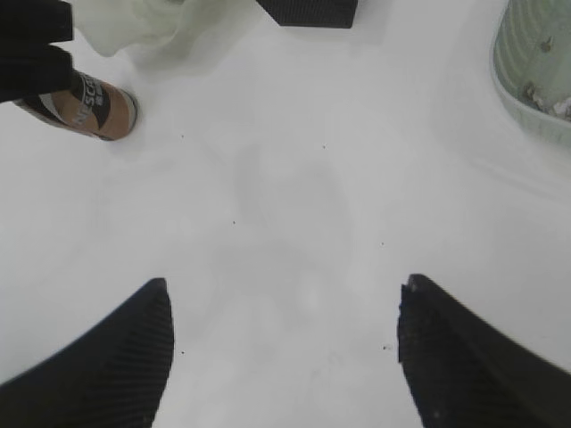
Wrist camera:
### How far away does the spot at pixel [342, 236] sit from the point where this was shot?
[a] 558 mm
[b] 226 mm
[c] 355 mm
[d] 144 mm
c

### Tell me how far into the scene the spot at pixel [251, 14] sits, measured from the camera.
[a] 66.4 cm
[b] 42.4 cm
b

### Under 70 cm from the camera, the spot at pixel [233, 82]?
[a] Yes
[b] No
a

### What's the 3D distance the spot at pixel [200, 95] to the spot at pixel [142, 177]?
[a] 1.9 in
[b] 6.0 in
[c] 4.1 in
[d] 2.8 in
c

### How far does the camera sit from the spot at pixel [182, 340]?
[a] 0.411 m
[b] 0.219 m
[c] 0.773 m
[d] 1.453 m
a

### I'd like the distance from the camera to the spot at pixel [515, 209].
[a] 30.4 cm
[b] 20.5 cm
a

